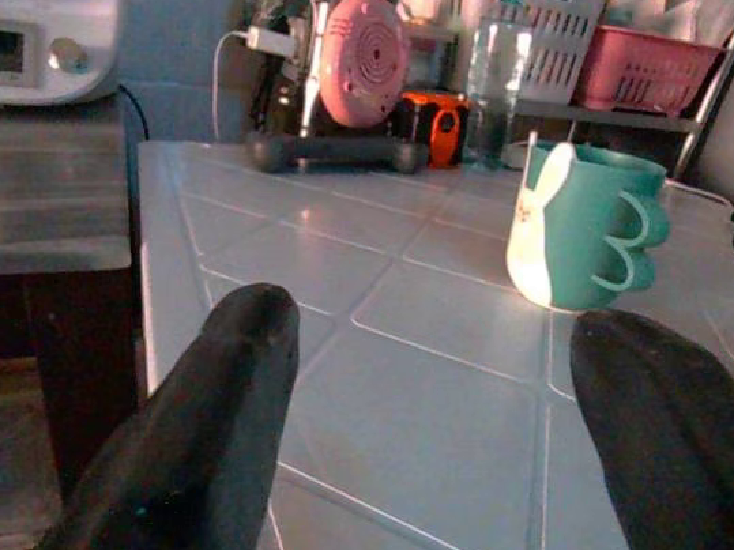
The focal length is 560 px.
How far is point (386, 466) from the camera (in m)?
0.206
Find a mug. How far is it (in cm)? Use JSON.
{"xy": [582, 228], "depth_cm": 31.3}
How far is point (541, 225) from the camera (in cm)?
32.9
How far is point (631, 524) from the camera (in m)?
0.075
